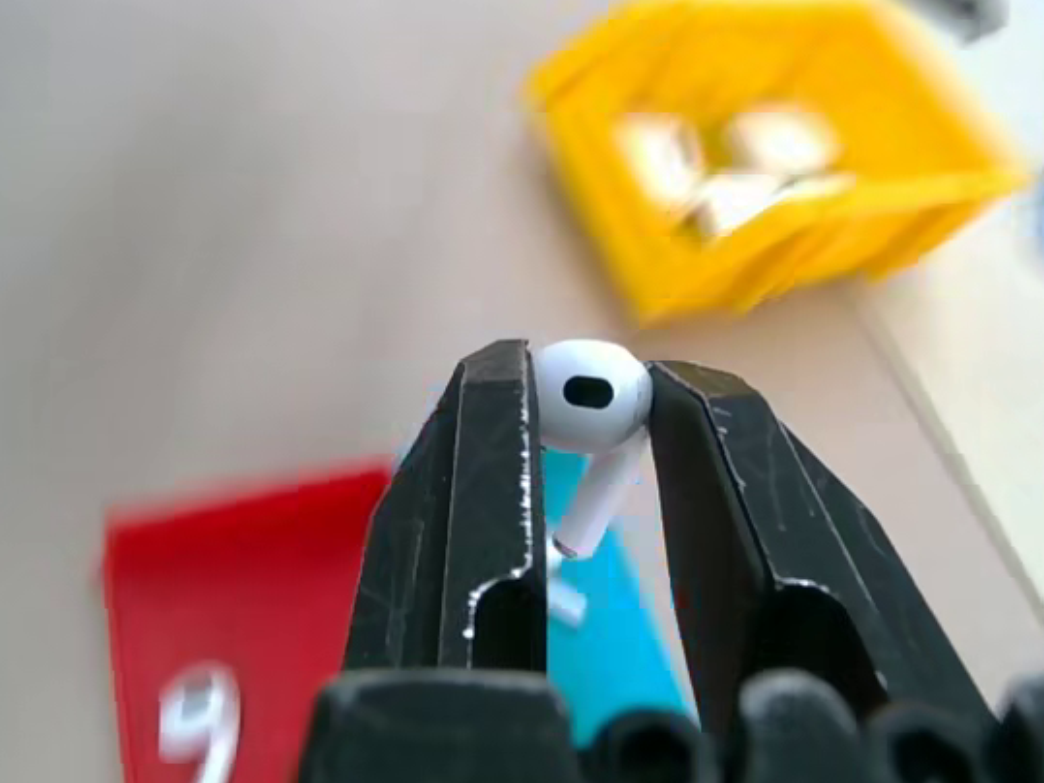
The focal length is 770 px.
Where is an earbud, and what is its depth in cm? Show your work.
Location: (200, 706)
Endpoints: (159, 729), (239, 729)
Size in the image = 239 - 159 = 80 px
Physical size: about 1.8 cm
Distance from the camera = focal length * physical size / size in the image = 770 * 1.8 / 80 = 17.3 cm
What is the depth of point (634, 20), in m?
0.292
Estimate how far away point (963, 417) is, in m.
0.341
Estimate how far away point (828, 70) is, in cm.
37.6
